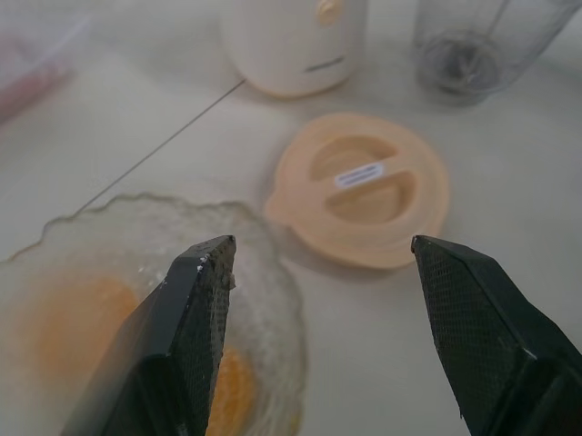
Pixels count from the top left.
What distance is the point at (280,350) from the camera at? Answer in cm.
Depth: 22.3 cm.

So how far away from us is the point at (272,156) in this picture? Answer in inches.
It's roughly 12.0 in from the lens.

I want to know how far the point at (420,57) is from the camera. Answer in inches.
It's about 13.0 in away.

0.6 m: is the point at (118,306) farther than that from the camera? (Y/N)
N

